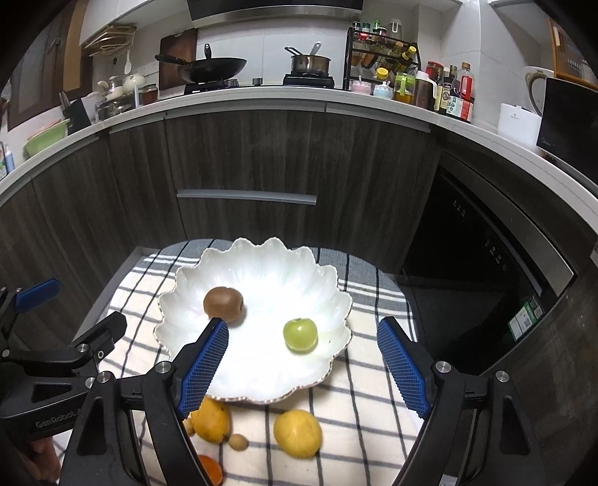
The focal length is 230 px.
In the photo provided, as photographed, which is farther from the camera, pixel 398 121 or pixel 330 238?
pixel 330 238

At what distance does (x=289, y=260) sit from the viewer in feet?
1.32

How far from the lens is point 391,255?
3.110ft

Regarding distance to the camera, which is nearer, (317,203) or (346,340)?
(346,340)

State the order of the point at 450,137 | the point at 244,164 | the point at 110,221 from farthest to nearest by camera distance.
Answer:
the point at 110,221, the point at 244,164, the point at 450,137

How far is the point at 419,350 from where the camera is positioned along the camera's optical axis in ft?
0.27

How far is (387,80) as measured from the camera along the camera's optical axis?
720mm

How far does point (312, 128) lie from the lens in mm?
651

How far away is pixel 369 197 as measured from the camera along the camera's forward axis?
78.9 centimetres

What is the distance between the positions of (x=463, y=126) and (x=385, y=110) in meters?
0.26

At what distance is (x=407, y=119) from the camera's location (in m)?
0.59

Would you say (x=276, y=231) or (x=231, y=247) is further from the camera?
(x=276, y=231)

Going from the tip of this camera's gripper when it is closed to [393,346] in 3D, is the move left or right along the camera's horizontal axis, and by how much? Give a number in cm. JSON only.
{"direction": "right", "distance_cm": 4.0}

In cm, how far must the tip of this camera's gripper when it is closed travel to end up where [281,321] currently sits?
23.8

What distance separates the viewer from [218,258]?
1.275 ft

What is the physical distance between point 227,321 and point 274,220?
1.989 feet

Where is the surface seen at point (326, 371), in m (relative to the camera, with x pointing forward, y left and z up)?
(0.237, -0.028, -0.128)

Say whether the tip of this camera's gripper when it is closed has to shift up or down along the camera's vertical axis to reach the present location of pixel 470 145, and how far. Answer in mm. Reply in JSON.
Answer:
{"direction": "up", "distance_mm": 331}

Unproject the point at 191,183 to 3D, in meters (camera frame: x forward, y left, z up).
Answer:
(0.808, 0.442, 0.293)

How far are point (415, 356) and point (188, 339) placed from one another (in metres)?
0.32

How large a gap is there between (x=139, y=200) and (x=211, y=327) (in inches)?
42.91

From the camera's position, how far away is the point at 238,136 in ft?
2.24

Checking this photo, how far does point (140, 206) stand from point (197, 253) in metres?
0.71

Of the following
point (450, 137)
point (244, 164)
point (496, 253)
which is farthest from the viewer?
point (244, 164)

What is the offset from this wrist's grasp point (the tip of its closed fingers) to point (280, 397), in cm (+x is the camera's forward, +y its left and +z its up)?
(8.1, 2.4, -11.1)

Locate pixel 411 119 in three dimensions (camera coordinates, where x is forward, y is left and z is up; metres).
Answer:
(0.583, -0.351, 0.443)

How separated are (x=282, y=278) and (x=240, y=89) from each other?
0.60 m
